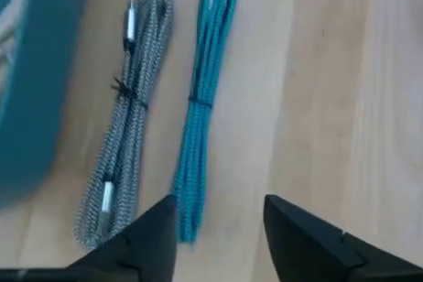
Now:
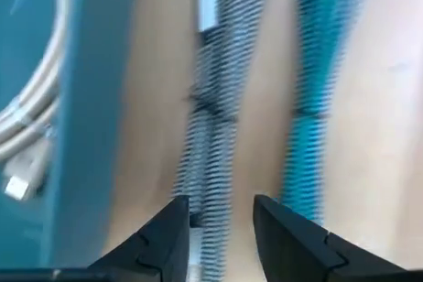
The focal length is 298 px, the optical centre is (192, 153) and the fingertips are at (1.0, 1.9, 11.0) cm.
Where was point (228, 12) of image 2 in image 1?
[146, 27]
